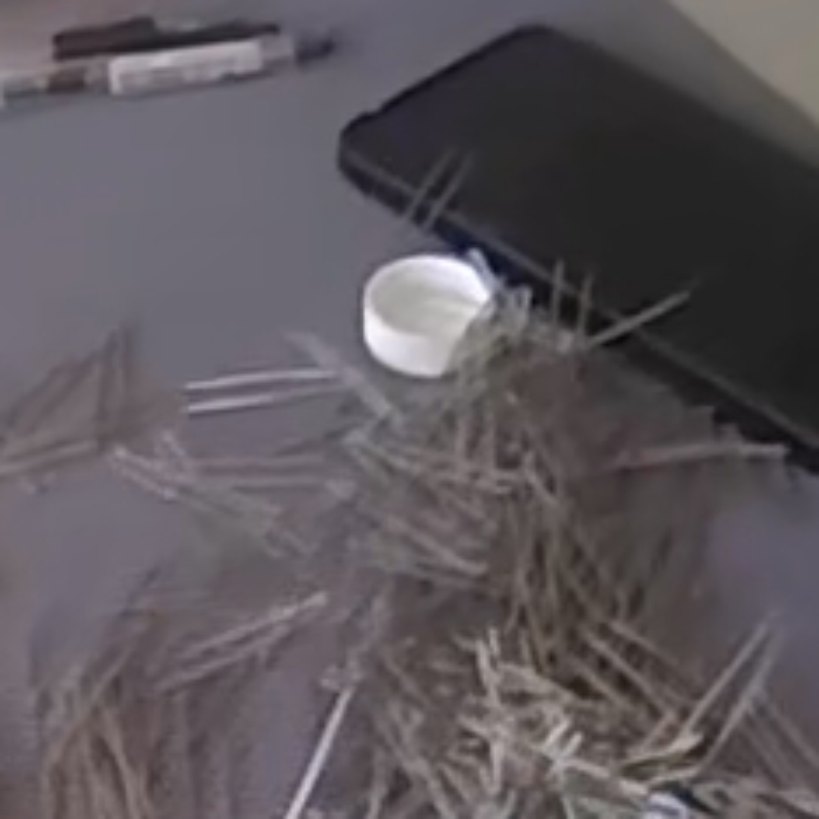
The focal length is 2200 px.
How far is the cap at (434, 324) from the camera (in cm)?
51.1
